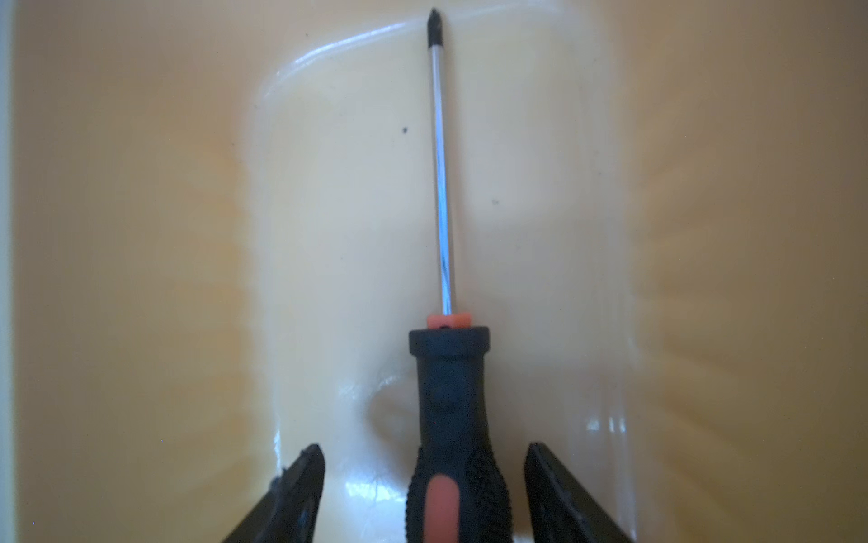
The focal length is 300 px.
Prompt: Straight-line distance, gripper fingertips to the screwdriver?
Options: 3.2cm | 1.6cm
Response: 1.6cm

